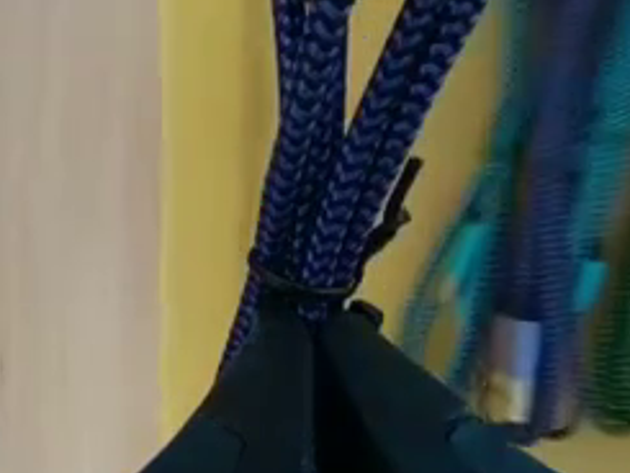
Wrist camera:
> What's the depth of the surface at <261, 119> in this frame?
about 10.7 inches
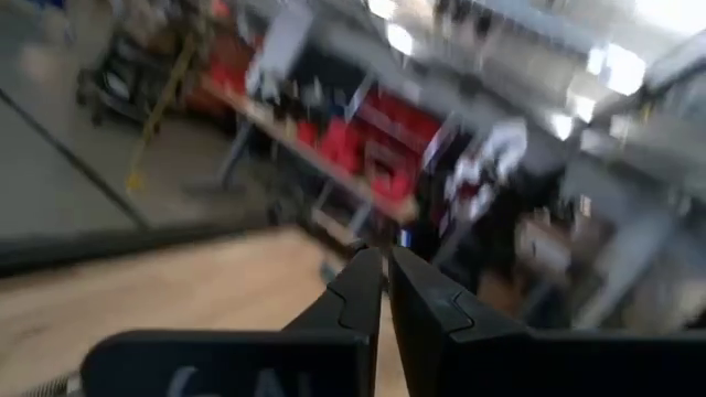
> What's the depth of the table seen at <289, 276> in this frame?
about 24.3 inches
